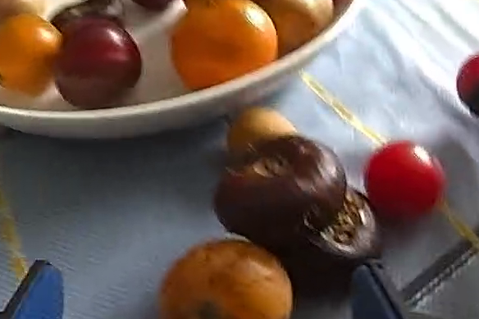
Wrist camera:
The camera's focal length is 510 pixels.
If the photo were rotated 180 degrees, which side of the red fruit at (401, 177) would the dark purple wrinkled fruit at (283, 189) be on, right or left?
Right
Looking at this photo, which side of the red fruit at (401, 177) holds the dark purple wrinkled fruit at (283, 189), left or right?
Left
